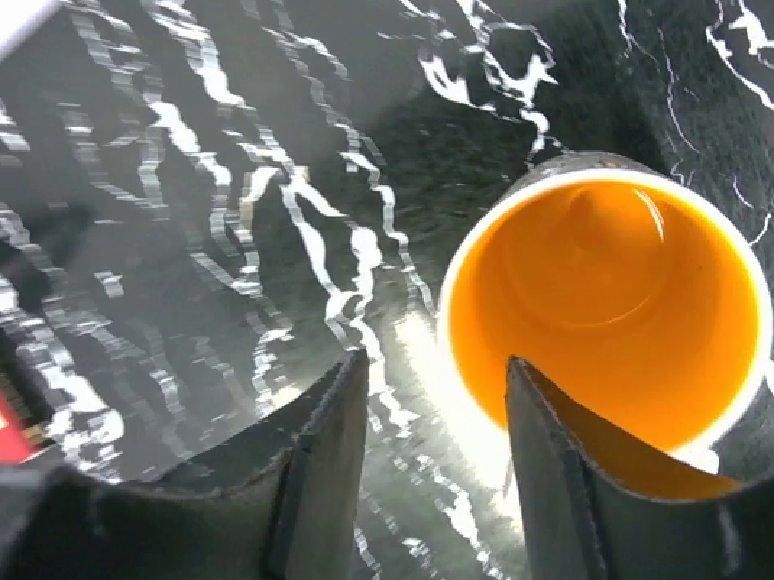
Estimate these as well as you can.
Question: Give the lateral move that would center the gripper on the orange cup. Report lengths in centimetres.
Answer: 7.8 right

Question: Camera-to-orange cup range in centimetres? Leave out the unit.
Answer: 26.0

